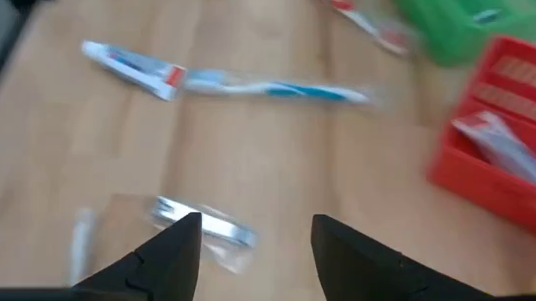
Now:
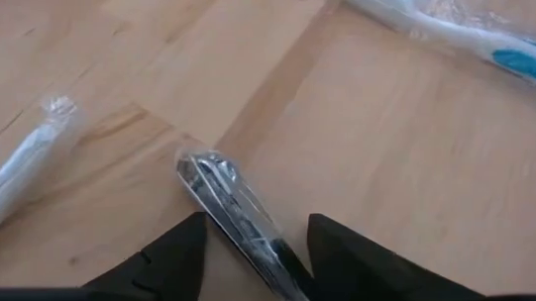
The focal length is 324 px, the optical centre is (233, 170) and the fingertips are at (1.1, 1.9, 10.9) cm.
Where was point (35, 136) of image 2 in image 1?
[81, 230]
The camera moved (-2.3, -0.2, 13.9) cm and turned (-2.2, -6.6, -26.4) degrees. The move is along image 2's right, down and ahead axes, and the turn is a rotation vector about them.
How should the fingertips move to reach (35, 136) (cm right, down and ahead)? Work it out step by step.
Match in image 1: (81, 230)
Lens distortion: small
With the camera's turn undone = (81, 230) rotated by (2.2, 6.6, 26.4) degrees = (116, 153)
Disparity in x = 116 - 35 = 81 px
Pixels from centre = 116 - 233 = -117 px
Depth = (focal length * move right - pixels from centre * move ahead) / disparity = (324 * (-2.3) - (-117) * 13.9) / 81 = (-745.2 - (-1626.3)) / 81 = 881.1 / 81 = 10.9 cm
Right of the camera = (x - centre x) * depth / focal length = (35 - 233) * 10.9 / 324 = -6.7 cm
Down from the camera = (y - centre y) * depth / focal length = (136 - 170) * 10.9 / 324 = -1.1 cm
From the fingertips = (right, down, depth) - fingertips = (-6.7, -1.1, 10.9) - (1.1, 1.9, 10.9) = (-7.8, -3.0, 0.0) cm
Would the fingertips close on that exact spot? no
